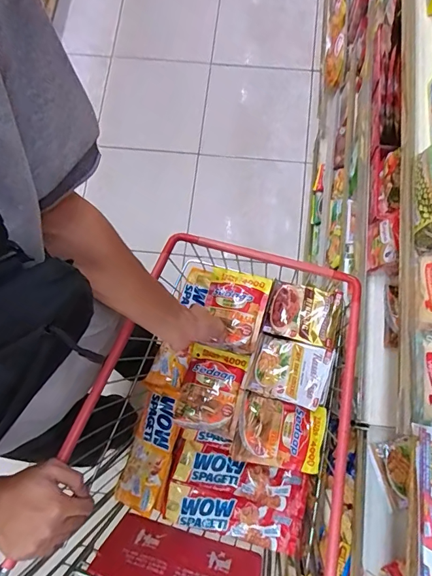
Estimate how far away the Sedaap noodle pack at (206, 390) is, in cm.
71.6
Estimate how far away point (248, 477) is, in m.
0.75
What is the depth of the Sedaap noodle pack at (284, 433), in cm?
68.5
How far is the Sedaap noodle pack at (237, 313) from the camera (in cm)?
73.1
